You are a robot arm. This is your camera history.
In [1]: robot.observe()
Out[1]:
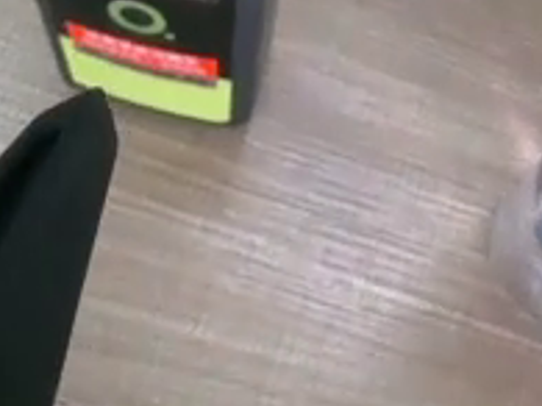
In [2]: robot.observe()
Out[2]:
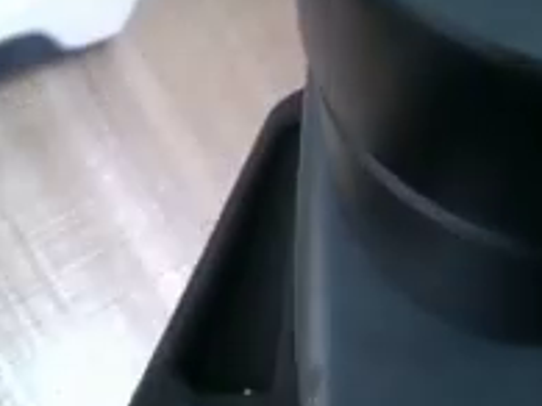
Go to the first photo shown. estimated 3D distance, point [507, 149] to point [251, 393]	124 millimetres
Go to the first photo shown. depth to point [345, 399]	291 millimetres
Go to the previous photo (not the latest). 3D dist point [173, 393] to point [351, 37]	138 millimetres
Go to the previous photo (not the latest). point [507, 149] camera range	320 millimetres
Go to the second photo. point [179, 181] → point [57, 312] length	65 millimetres
